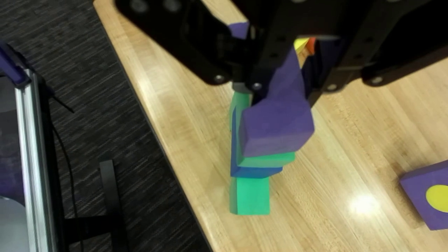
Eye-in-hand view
Question: How far does pixel <435, 146> sit from pixel <421, 227> (cm)? Answer in a sentence.
Answer: Measured point to point, pixel <421, 227> and pixel <435, 146> are 10.5 centimetres apart.

Question: Give me the depth of pixel <421, 227>. Answer in cm. Answer in a sentence.
Answer: In camera coordinates, pixel <421, 227> has a depth of 30.4 centimetres.

Question: Estimate how far from the lens pixel <383, 162> is. Answer in cm. Answer in a sentence.
Answer: From the viewpoint of this photo, pixel <383, 162> is 32.4 centimetres away.

Question: What distance is there between pixel <383, 162> and pixel <224, 162> (cm)? Answer in a sentence.
Answer: The vector from pixel <383, 162> to pixel <224, 162> has a length of 20.1 centimetres.

Question: Please verify whether the lens is less than 10 centimetres from pixel <224, 162>. (Y/N)
Answer: N.

Question: For this image, determine the depth of pixel <435, 146>. Answer in cm. Answer in a sentence.
Answer: The estimated depth of pixel <435, 146> from the camera is 33.1 centimetres.

Question: What's the depth of pixel <435, 145> in this frame (cm)? Answer in a sentence.
Answer: From the viewpoint of this photo, pixel <435, 145> is 33.1 centimetres away.

